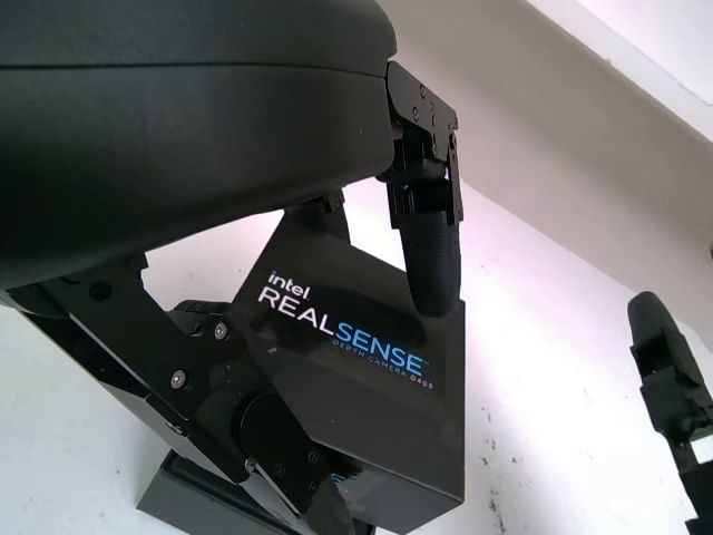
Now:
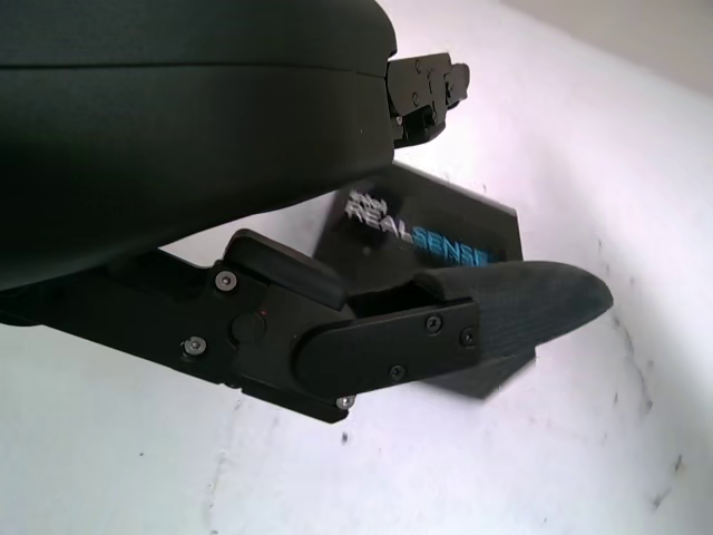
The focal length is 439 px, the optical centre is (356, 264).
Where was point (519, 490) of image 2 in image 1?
out of view
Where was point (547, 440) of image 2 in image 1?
out of view
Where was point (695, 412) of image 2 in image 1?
out of view
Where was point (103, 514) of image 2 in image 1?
out of view
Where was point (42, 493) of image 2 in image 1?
out of view
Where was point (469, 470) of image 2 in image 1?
out of view
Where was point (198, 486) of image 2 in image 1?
out of view
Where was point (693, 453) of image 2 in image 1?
out of view
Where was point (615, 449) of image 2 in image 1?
out of view
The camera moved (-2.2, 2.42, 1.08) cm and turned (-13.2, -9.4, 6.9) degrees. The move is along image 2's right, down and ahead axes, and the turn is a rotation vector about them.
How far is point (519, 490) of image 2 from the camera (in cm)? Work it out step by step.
Same point in image 1: out of view, so can't triangulate
Depth ≈ 18.3 cm
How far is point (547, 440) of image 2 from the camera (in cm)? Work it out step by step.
Same point in image 1: out of view, so can't triangulate
Depth ≈ 19.9 cm
